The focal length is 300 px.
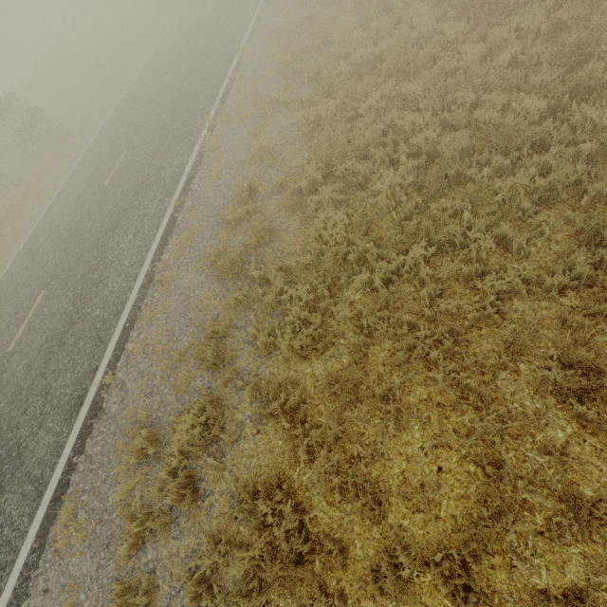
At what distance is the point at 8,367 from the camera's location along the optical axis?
7.38m

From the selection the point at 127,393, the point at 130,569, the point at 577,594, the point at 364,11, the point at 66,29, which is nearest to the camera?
the point at 577,594

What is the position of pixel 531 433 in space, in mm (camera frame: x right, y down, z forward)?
(2585, 1478, 3439)

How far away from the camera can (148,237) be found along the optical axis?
7.84 meters

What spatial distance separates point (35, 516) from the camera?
5.15m

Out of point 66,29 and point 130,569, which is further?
point 66,29

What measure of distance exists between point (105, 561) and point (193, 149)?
9.70m

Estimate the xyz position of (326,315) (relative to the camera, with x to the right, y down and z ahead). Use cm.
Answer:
(38, 19, 493)

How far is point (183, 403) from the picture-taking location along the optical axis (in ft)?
17.2

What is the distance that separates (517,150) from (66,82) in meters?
28.8

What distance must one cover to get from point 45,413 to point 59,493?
5.66 feet

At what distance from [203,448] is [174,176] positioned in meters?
7.54

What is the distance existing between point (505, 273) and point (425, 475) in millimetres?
2791

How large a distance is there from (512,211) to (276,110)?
23.0ft

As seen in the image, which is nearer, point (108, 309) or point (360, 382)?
point (360, 382)

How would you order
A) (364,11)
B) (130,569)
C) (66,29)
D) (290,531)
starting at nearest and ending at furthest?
(290,531) < (130,569) < (364,11) < (66,29)

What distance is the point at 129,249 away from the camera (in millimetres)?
7855

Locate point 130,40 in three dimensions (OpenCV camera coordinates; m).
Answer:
(-11.00, -16.72, 19.28)

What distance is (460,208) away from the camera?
4.95m

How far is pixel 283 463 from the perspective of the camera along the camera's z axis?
4316 mm

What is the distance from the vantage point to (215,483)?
169 inches

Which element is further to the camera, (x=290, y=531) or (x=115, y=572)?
(x=115, y=572)

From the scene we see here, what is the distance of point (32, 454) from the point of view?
227 inches
